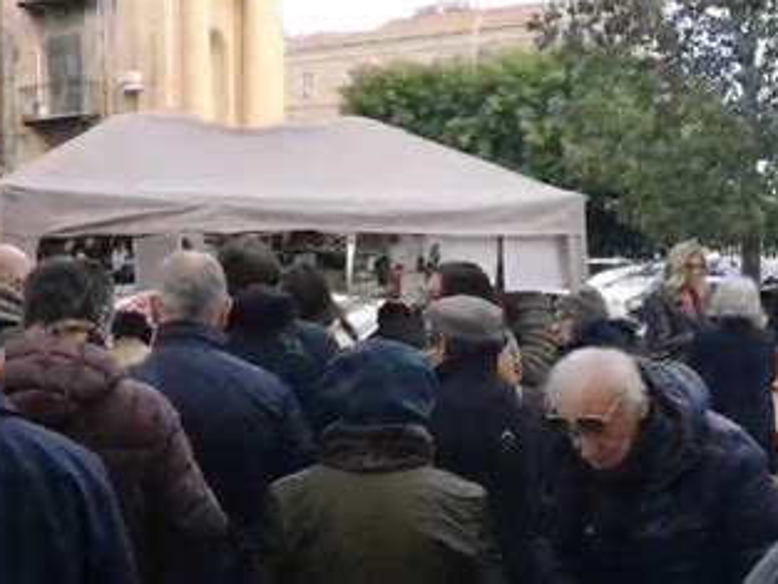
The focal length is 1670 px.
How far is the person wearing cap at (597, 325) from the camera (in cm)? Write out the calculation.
Endpoints: (555, 322), (635, 323)
True size ~ 31.9 cm
Apparent size = sqrt((635 - 555)**2 + (323 - 322)**2) = 80 px
Depth = focal length * true size / apparent size = 1670 * 31.9 / 80 = 665.9 cm
